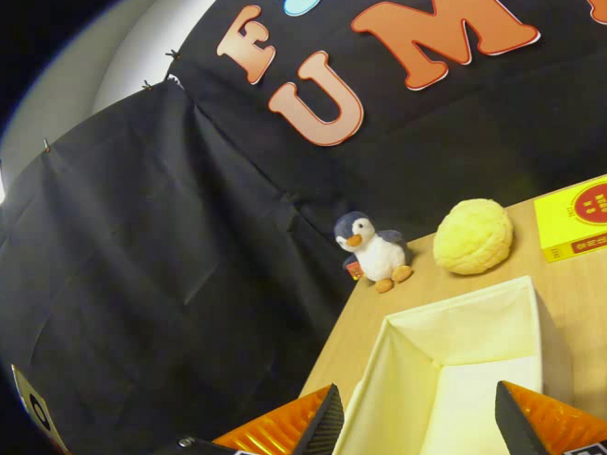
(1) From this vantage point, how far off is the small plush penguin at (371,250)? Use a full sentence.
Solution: The distance between the lens and the small plush penguin at (371,250) is 0.670 m.
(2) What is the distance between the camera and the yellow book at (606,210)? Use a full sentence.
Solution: The yellow book at (606,210) sits 0.300 m from the camera.
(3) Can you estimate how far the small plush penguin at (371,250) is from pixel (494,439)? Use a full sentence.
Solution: As the crow flies, pixel (494,439) to the small plush penguin at (371,250) is 0.516 m.
